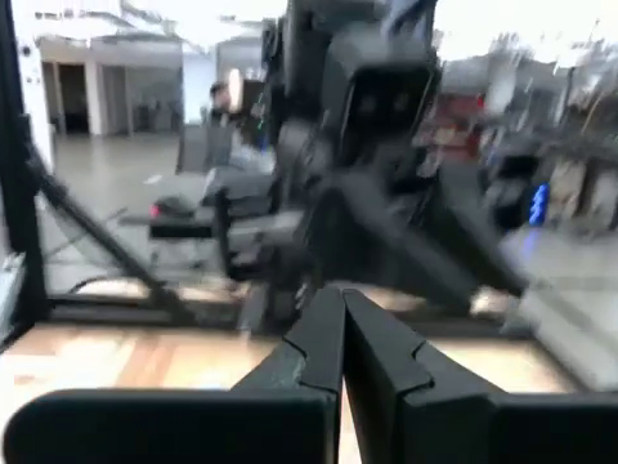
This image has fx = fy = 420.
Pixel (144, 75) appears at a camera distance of 16.0 feet.
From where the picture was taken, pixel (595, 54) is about 14.1 feet away.
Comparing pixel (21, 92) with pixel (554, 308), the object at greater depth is pixel (554, 308).
